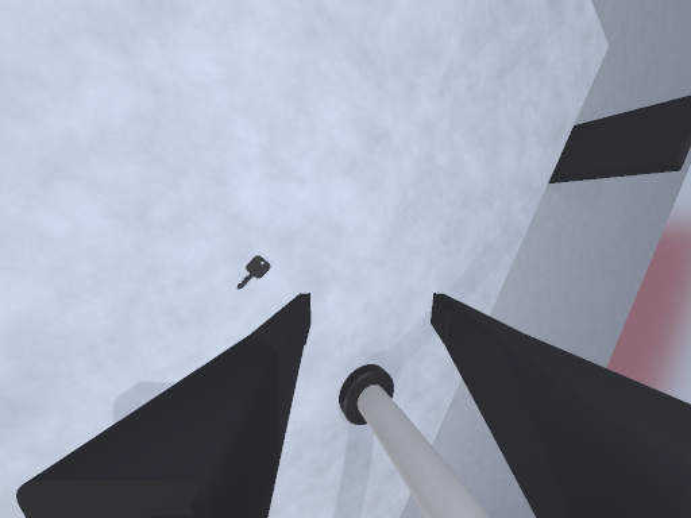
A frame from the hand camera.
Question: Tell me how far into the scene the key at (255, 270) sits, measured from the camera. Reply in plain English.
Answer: Relative to the camera, the key at (255, 270) sits at a depth of 288 mm.

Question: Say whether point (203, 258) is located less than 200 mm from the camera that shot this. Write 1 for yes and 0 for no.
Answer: 0

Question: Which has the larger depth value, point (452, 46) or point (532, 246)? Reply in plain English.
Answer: Of the pair point (452, 46) and point (532, 246), the one farther out is point (532, 246).

